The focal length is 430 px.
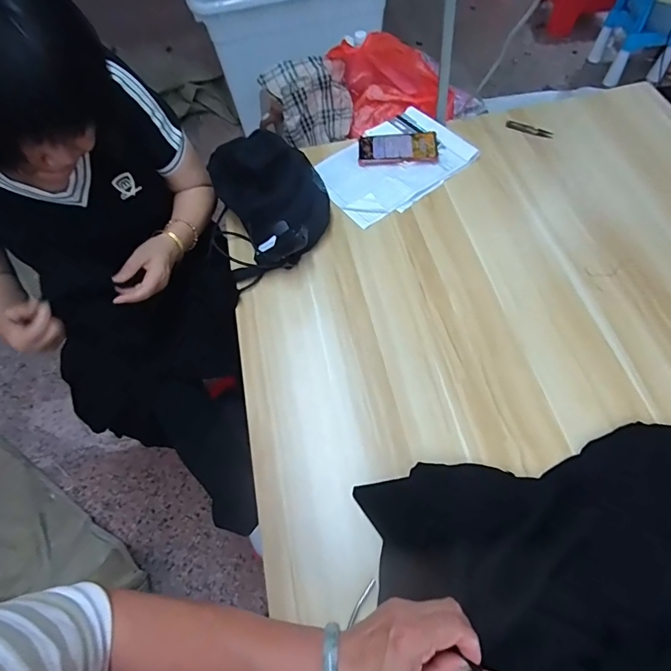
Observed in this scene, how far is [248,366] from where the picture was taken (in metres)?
0.72

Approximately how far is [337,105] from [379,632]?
1.02 meters

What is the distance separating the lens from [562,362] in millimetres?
687

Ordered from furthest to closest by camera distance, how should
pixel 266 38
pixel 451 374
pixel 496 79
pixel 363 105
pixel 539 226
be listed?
pixel 496 79, pixel 266 38, pixel 363 105, pixel 539 226, pixel 451 374

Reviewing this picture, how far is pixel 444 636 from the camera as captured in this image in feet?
1.09

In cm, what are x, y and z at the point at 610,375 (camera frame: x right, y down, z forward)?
(42.2, 6.2, 66.7)

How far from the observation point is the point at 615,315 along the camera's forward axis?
72.3 centimetres

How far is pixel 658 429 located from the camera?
0.61m

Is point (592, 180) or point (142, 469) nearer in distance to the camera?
point (592, 180)

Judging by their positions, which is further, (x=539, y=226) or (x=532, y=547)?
(x=539, y=226)

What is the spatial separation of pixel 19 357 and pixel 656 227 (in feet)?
6.54

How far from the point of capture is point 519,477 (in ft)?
1.94

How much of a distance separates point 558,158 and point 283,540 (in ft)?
2.94

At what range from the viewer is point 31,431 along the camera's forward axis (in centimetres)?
152.1

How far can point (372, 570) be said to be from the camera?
0.55m

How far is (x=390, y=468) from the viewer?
0.63 m

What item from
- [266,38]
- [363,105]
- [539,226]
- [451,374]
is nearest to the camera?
[451,374]

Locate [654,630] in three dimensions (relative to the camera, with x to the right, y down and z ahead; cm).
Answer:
(32.8, 30.3, 44.7)

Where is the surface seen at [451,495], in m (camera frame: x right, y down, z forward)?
(0.144, 0.199, 0.540)

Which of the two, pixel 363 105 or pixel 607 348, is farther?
pixel 363 105

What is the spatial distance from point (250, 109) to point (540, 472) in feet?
5.86

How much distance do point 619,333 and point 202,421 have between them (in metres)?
0.79

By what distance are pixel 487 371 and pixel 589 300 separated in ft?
0.75
